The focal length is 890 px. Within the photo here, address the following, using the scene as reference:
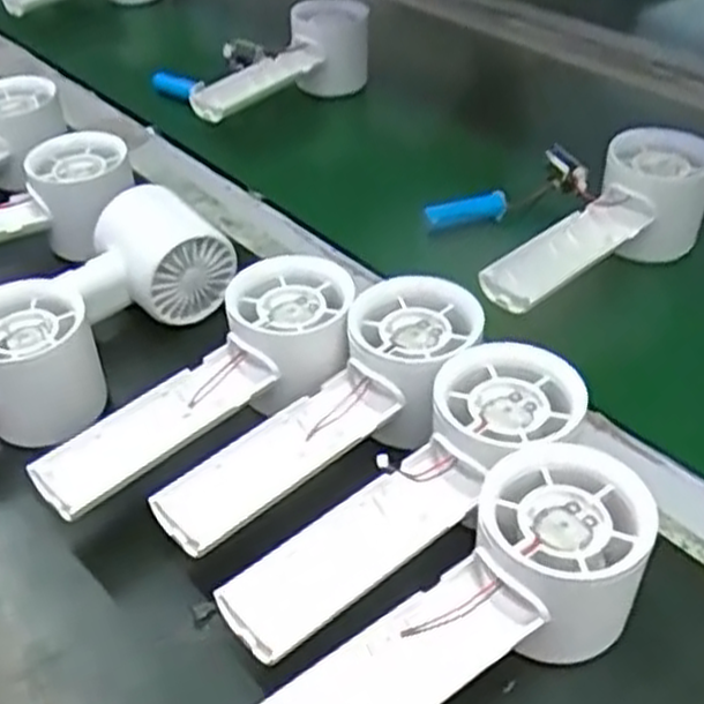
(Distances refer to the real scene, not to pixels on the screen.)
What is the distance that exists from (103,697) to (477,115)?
1380 mm

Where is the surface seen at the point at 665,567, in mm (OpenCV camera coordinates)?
(118, 81, 338)

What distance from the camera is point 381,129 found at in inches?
30.79

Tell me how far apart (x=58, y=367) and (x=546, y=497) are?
8.23 inches

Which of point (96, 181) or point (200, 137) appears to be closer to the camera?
point (96, 181)

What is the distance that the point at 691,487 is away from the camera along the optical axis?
37.7 cm

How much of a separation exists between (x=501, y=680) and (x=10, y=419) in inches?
9.18

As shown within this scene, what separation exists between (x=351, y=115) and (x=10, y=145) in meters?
0.285

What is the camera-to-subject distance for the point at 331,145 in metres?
0.761

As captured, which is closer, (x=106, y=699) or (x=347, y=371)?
(x=106, y=699)

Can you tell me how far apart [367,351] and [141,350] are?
0.153 m

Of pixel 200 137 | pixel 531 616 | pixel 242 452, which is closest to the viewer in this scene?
pixel 531 616

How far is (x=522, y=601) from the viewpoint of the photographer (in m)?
0.291

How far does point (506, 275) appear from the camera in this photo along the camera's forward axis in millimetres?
456

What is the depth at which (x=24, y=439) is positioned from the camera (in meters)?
0.399

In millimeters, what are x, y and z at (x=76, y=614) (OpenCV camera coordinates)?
(-104, 99, 332)

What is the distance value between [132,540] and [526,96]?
4.339 feet

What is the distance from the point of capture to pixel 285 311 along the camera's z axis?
40.5 cm

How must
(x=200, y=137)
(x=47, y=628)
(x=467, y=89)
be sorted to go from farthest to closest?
(x=467, y=89) > (x=200, y=137) > (x=47, y=628)

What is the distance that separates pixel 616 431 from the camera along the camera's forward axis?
1.315 ft

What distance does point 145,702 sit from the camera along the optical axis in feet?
1.006

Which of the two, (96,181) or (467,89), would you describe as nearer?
(96,181)

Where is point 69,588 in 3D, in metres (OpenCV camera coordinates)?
(-0.111, 0.092, 0.343)
